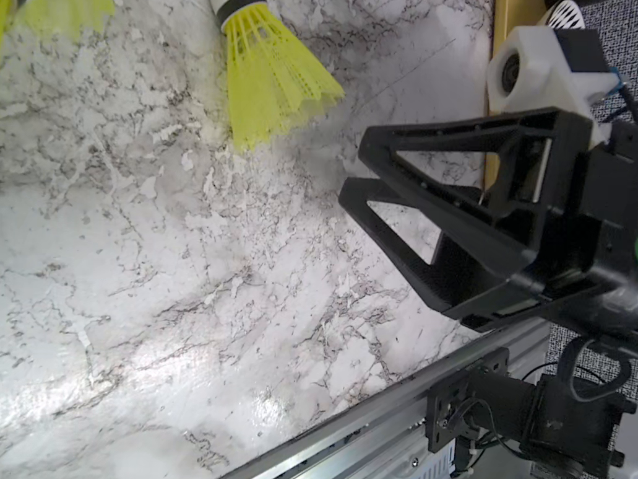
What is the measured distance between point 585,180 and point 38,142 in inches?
8.22

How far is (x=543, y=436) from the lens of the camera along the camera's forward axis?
1.342 feet

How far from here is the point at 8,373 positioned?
15.8 cm

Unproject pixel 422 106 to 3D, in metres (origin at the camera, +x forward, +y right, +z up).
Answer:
(0.379, 0.087, 0.104)

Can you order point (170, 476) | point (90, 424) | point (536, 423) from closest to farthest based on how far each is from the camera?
point (90, 424), point (170, 476), point (536, 423)

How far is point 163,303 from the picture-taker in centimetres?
20.8

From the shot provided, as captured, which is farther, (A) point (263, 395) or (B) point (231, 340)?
(A) point (263, 395)

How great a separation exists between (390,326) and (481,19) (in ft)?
0.973

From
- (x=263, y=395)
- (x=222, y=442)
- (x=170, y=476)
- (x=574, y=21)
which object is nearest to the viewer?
(x=170, y=476)

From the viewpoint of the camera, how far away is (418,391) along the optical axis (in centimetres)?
41.7

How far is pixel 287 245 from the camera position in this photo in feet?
0.893

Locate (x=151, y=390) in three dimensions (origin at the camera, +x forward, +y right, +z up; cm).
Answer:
(20.6, -8.8, -7.5)

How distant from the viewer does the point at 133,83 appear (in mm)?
192

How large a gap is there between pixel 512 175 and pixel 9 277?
0.205 metres

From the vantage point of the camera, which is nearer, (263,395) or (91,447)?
(91,447)

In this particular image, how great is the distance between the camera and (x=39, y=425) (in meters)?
0.167

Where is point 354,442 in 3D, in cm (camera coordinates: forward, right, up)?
(34.5, 3.0, -16.3)

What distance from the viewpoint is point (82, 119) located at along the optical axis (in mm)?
177

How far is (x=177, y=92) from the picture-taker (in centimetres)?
20.9

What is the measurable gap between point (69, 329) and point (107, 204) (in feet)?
0.184

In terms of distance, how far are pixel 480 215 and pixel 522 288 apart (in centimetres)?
3.1

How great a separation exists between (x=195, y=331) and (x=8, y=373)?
0.089m

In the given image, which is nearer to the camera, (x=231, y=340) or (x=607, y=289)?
(x=607, y=289)
